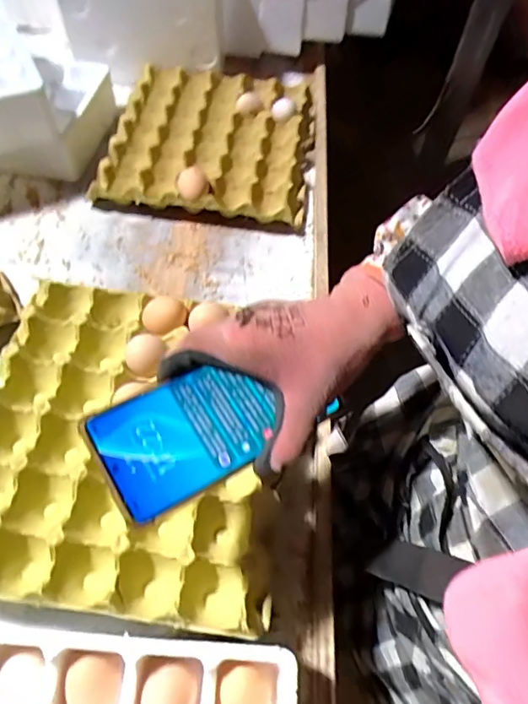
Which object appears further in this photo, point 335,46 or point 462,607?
point 335,46

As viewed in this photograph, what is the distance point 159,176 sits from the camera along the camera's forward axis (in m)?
0.72

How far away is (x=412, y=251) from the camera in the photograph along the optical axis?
0.25m

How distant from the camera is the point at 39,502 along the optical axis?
0.43 meters

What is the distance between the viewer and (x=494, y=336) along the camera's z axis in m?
0.20

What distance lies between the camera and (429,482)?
1.252 ft

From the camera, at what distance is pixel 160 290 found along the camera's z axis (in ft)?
2.07

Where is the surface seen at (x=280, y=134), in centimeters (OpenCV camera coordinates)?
(2.6, -33.8, 78.4)

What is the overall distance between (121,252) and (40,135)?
0.18 meters

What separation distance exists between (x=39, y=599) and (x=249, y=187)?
545mm

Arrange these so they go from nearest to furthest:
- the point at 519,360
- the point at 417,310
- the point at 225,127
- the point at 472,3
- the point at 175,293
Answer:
the point at 519,360 → the point at 417,310 → the point at 175,293 → the point at 225,127 → the point at 472,3

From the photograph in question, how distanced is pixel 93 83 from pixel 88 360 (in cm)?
52.3

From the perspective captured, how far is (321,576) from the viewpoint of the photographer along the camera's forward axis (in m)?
0.46

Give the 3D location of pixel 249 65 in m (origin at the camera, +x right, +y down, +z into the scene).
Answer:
(-0.027, -0.531, 0.932)

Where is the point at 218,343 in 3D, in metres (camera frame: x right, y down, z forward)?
(-0.028, -0.005, 0.307)

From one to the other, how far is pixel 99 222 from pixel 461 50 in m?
1.58

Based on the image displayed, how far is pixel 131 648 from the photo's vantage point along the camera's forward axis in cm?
36.8

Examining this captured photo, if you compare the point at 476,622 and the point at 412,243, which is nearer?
the point at 476,622

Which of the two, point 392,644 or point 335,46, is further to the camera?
point 335,46

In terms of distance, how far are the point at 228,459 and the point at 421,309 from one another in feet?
0.49

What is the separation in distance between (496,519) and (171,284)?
464 millimetres

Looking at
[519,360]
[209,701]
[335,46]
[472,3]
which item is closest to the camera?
[519,360]

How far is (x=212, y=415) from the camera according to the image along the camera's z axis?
0.32 m
